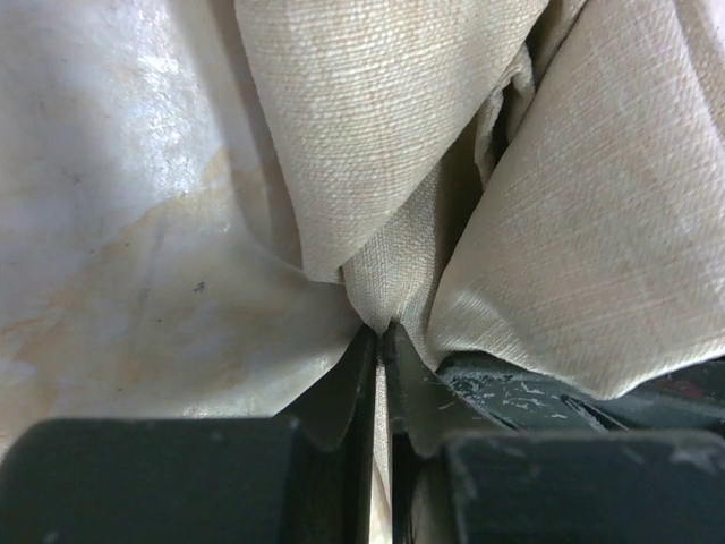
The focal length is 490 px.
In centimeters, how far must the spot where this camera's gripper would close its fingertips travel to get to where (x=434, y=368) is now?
1.9

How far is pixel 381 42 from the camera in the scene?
8.5 cm

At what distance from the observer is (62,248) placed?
0.265 feet

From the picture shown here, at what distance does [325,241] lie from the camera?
0.11 meters

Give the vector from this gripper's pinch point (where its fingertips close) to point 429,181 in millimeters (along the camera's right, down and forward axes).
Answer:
(11, -42, -28)

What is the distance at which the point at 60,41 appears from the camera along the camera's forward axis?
0.07m

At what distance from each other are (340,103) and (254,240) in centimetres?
3.6

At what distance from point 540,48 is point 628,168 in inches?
1.34

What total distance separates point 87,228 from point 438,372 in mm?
97

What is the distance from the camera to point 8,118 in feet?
0.23

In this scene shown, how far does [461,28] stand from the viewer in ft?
0.30

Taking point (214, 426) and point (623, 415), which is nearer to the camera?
point (214, 426)

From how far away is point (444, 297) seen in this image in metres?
0.13

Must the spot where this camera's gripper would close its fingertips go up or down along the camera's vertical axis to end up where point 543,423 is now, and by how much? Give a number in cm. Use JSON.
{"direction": "down", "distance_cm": 2.4}

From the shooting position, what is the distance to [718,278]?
0.08 m

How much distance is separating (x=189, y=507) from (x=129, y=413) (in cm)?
8.4

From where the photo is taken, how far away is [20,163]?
7.2 centimetres

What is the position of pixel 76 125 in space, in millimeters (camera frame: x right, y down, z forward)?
(-43, -22, 75)

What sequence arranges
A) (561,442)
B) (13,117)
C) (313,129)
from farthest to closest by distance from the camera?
1. (313,129)
2. (13,117)
3. (561,442)

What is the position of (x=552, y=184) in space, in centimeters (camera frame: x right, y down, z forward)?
(4.0, -1.8, 10.1)

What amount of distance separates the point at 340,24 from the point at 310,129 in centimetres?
1.9

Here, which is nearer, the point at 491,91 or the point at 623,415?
the point at 491,91

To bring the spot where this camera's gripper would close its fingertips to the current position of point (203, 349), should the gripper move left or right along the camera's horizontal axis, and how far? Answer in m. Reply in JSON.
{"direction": "left", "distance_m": 0.041}

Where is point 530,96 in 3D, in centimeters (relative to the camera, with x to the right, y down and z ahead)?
(3.8, -3.9, 10.8)

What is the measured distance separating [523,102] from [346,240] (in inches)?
2.01

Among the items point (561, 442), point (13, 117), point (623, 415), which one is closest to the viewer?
point (561, 442)

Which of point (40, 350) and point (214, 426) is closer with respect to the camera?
point (214, 426)
